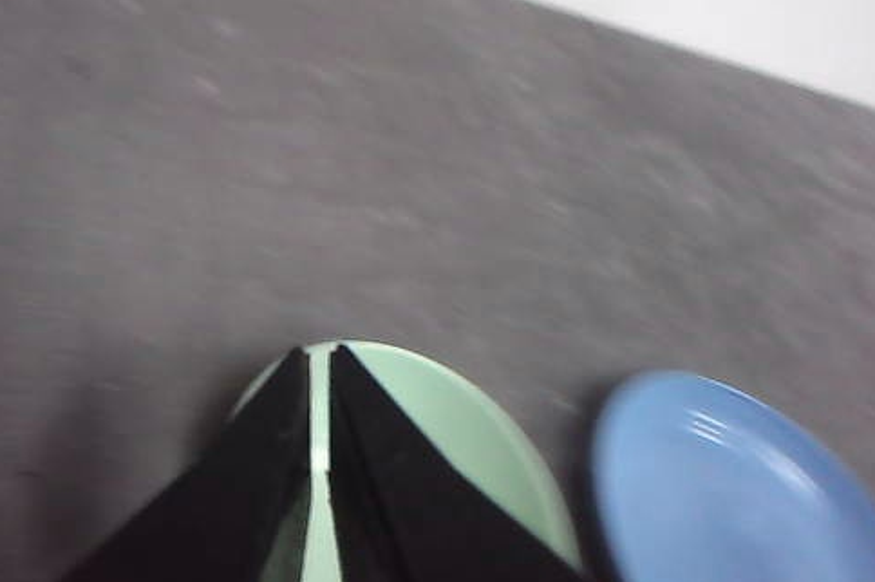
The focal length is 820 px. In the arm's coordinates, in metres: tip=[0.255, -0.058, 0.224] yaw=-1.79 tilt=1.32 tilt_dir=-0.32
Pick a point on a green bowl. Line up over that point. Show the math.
Green bowl: at (470, 445)
Where the gripper would land: below the picture
Gap right in the picture: about 0.129 m
Gap up in the picture: about 0.128 m
Picture right, in the arm's axes = (cos(yaw), sin(yaw)) = (cos(-1.79), sin(-1.79)) = (-0.217, -0.976)
Picture up, in the arm's axes = (-sin(yaw), cos(yaw)) = (0.976, -0.217)
Move = gap right * picture right + gap up * picture up = 0.129 * (-0.217, -0.976) + 0.128 * (0.976, -0.217) = (0.097, -0.154) m
Goal = tip + move = (0.255, -0.058) + (0.097, -0.154) = (0.352, -0.212) m
Distance to move = sqrt(0.097^2 + (-0.154)^2) = 0.182 m
Lined up before moving (within 0.02 m)? 0.182 >= 0.02, so no
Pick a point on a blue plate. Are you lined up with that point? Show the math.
Blue plate: at (740, 499)
Where the gripper would land: below the picture
Gap right in the picture: about 0.315 m
Gap up in the picture: about 0.169 m
Picture right, in the arm's axes = (cos(yaw), sin(yaw)) = (cos(-1.79), sin(-1.79)) = (-0.217, -0.976)
Picture up, in the arm's axes = (-sin(yaw), cos(yaw)) = (0.976, -0.217)
Move = gap right * picture right + gap up * picture up = 0.315 * (-0.217, -0.976) + 0.169 * (0.976, -0.217) = (0.097, -0.344) m
Goal = tip + move = (0.255, -0.058) + (0.097, -0.344) = (0.352, -0.402) m
Distance to move = sqrt(0.097^2 + (-0.344)^2) = 0.357 m
Lined up (within 0.02 m)? 0.357 >= 0.02, so no
